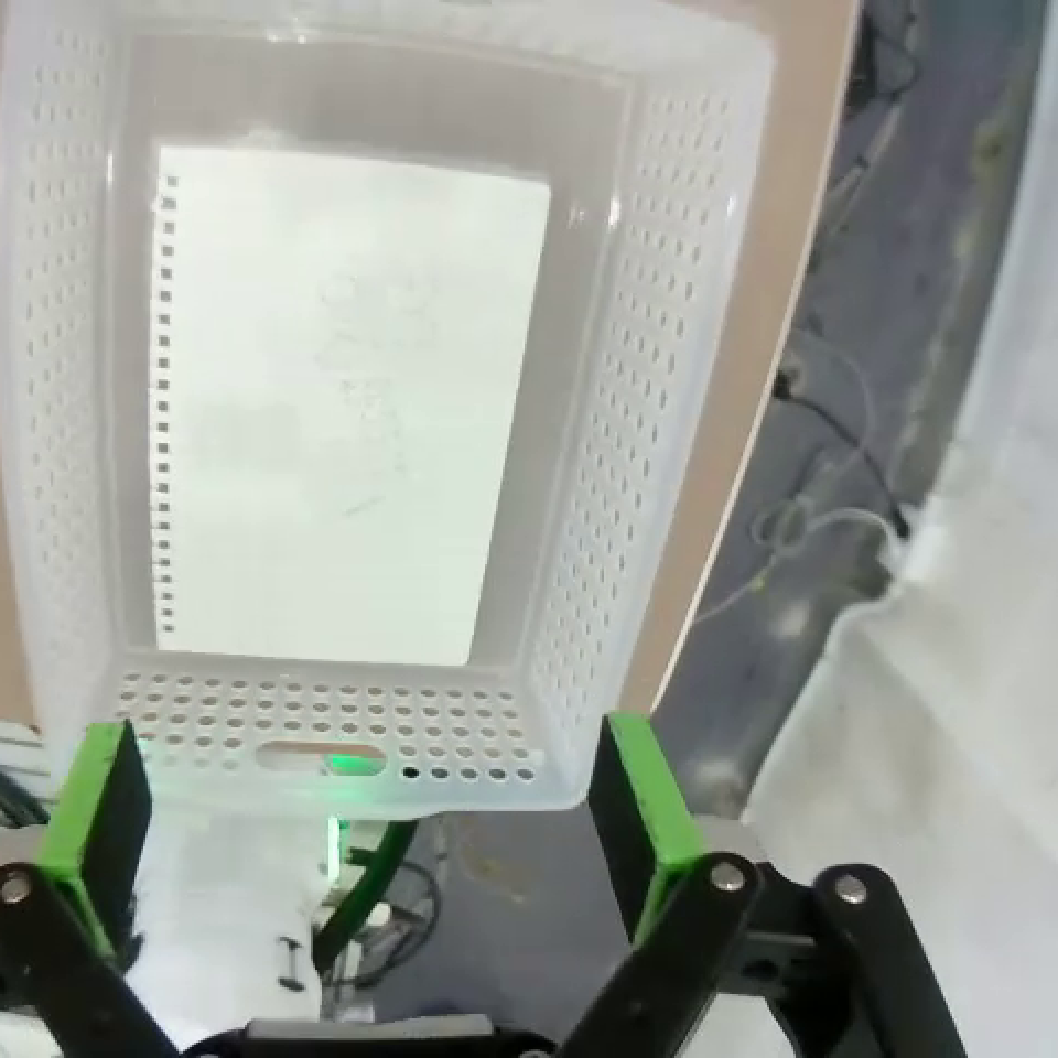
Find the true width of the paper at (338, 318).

13.9 centimetres

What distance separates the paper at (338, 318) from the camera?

28.5 centimetres

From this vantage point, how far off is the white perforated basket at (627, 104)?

25.4 centimetres

